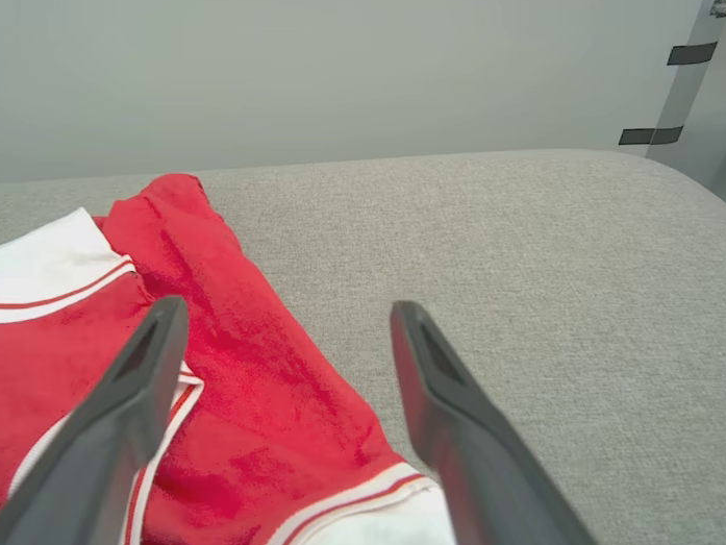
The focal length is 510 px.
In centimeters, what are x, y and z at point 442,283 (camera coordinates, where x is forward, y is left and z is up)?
(31.7, -4.6, -0.7)

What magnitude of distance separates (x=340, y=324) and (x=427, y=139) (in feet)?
1.39

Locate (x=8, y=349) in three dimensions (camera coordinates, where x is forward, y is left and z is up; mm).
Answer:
(215, 166, -37)

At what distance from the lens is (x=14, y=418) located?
0.19 meters

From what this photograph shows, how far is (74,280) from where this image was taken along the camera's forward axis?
25.0cm

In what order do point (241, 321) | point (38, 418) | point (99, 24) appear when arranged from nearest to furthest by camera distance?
point (38, 418), point (241, 321), point (99, 24)

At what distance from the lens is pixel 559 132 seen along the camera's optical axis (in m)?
0.65

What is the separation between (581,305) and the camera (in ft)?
1.02

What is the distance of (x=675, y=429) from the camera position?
9.93 inches

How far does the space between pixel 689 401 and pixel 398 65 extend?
45.3 centimetres

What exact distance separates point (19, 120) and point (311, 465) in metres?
0.65

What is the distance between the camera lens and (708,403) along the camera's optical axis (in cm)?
26.5

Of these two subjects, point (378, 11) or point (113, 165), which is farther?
point (113, 165)

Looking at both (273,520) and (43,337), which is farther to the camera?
(43,337)

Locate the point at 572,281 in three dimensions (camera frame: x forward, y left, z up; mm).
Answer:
(327, -122, -6)

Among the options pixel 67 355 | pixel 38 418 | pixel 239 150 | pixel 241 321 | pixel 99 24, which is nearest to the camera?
pixel 38 418

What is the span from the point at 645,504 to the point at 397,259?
0.570 feet

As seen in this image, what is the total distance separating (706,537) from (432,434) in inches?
7.58

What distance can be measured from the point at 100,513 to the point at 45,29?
2.182 ft

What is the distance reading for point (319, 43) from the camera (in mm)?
568

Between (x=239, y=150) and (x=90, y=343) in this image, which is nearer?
(x=90, y=343)

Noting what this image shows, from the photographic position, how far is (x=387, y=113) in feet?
2.05

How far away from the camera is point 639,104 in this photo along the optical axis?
0.64 m
